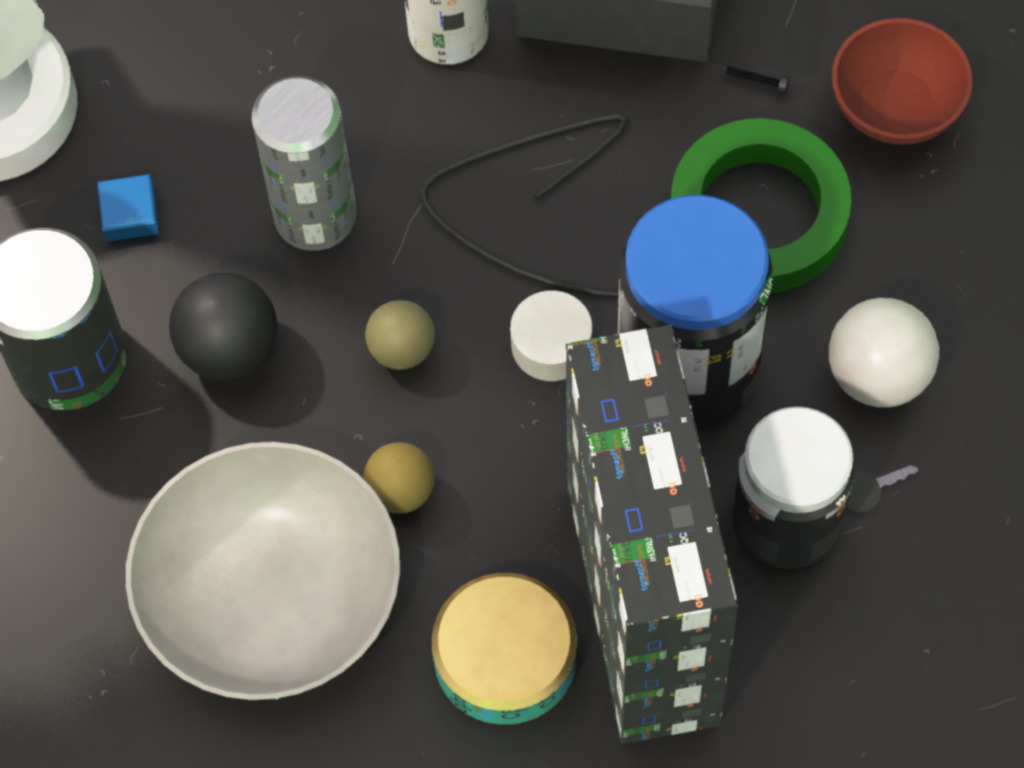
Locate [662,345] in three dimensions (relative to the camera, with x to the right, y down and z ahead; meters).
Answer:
(0.081, -0.021, 1.463)

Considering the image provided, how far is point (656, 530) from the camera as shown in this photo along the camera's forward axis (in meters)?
1.418

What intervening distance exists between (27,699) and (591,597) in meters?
0.341

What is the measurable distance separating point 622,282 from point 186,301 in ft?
0.903

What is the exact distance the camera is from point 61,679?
1.610 metres

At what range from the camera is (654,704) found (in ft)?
5.010

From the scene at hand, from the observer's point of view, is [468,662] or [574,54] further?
[574,54]

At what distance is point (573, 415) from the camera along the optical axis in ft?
4.929

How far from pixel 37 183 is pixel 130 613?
30.6 cm

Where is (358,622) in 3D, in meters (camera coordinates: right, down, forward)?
(-0.091, 0.142, 1.604)

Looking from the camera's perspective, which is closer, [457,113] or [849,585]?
[849,585]

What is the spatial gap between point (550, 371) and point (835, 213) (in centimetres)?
20.8

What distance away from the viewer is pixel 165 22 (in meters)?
1.801

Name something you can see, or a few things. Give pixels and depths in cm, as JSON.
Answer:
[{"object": "bolt", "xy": [760, 78], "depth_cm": 176.3}, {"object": "cylinder", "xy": [547, 333], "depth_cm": 167.0}]

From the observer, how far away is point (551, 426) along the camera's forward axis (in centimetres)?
167.1

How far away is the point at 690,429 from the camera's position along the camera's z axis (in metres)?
1.442

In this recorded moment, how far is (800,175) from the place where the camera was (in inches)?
68.38

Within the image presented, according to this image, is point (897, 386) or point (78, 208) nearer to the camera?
point (897, 386)
